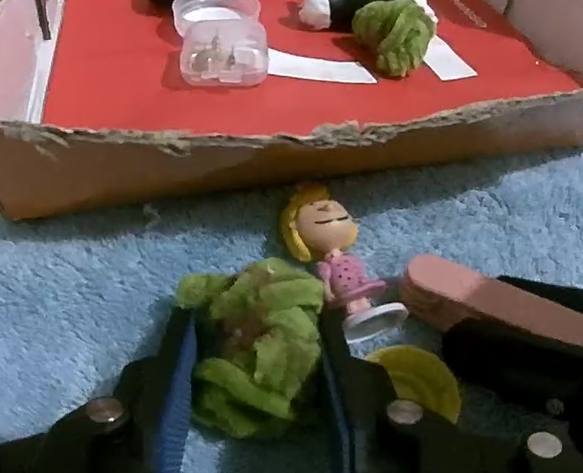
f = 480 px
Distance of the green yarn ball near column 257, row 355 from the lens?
10.0 centimeters

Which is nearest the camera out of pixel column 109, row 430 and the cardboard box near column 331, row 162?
pixel column 109, row 430

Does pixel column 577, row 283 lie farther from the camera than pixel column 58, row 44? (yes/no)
no

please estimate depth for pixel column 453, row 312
12.7 centimeters

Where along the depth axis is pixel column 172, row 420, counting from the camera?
8.5 centimeters

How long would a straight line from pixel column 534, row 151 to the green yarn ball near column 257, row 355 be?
15.4 centimeters

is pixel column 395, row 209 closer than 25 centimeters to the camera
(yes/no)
yes

